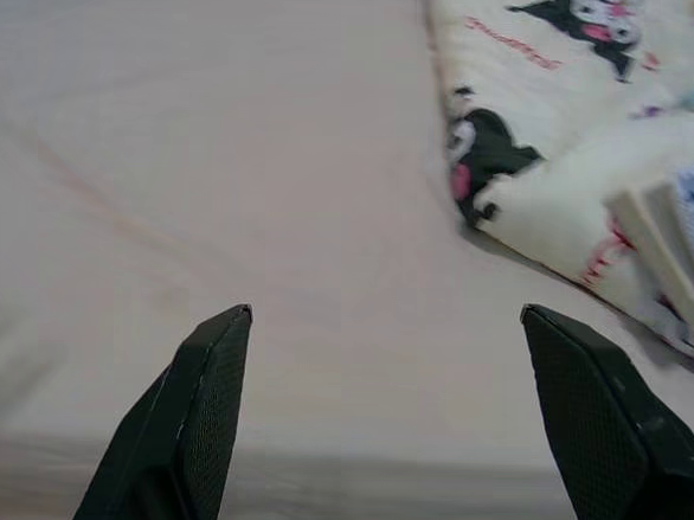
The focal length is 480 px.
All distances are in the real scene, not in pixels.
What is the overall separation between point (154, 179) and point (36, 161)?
118 millimetres

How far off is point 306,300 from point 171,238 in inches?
5.44

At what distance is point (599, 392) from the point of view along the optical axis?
0.08 metres

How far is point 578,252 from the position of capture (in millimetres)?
428

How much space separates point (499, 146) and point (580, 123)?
0.422ft

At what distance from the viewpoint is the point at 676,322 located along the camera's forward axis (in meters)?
0.40

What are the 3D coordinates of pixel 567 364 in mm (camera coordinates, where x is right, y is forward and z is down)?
(41, 89, 19)

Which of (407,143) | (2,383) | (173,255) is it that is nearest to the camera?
(2,383)

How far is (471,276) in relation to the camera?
45.7cm

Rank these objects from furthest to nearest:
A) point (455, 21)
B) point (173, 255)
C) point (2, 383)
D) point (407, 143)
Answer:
point (455, 21)
point (407, 143)
point (173, 255)
point (2, 383)

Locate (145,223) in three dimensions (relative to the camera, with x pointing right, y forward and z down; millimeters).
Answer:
(-188, 445, -34)

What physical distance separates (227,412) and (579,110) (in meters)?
0.62

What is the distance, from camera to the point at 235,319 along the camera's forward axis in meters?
0.10

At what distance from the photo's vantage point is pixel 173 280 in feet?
1.34

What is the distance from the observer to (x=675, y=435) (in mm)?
68

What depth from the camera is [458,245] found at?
18.90 inches

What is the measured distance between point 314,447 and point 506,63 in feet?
1.75

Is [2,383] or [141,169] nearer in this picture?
[2,383]

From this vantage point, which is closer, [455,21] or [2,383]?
[2,383]

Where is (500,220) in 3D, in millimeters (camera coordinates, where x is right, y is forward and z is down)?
(142, 446, -36)

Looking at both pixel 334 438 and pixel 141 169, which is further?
pixel 141 169

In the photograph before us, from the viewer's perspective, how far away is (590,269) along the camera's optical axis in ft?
1.41

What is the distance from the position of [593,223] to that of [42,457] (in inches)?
18.63
